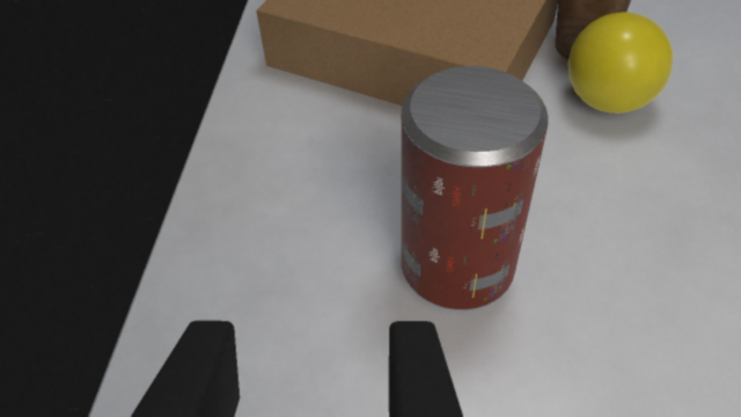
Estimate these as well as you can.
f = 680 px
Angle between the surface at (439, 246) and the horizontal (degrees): 90
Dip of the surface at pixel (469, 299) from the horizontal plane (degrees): 90
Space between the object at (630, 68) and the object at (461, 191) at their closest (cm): 11.8
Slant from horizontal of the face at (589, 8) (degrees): 88
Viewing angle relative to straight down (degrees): 40
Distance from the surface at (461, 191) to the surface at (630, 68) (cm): 19.6
